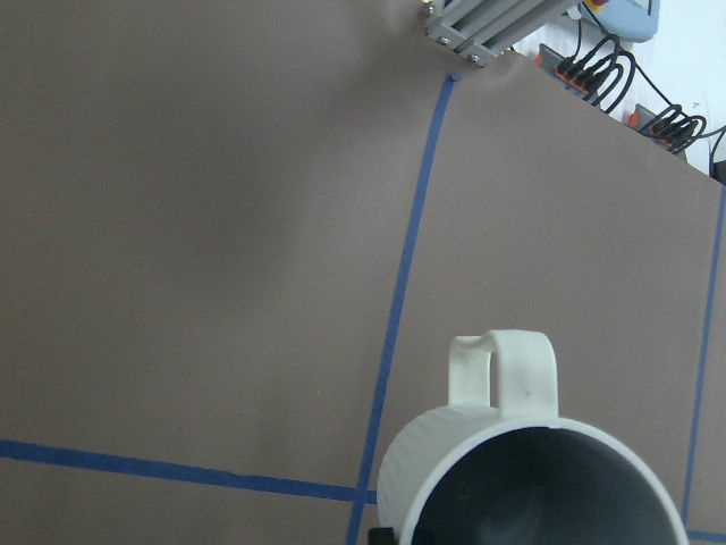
Q1. Find the real distance, not the image one, between point (678,265) and point (50,346). In cm, please. Number only.
A1. 60.2

Q2. Okay, point (678,265) versus point (50,346): which one's closer to the camera?
A2. point (50,346)

Q3. Which is nearest the camera out of point (339,70) and point (96,310)?
A3. point (96,310)

Q4. Distance, point (528,144) to point (73,100) (cm)? Number only.
A4. 37.2

Q5. what's the real distance point (222,393) to point (96,310)
In cm, please. Number only.
A5. 9.6

Q6. please estimate depth for point (222,393)
In cm, please. Number only.
A6. 35.7

Q7. Please report the distance between the lens and point (73,100). In cm, please. Number only.
A7. 32.7

